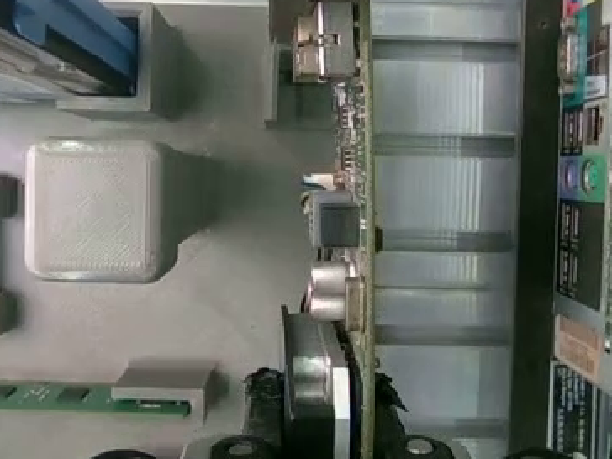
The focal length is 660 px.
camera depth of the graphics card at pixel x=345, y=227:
13.8cm.
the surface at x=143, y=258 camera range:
12.9cm.
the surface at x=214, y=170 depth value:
26.7cm.
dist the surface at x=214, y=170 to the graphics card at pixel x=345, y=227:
13.9cm.
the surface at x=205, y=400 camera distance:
26.0cm.
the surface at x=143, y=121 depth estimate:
26.2cm.
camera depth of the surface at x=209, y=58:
26.3cm.
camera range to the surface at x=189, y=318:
27.4cm.
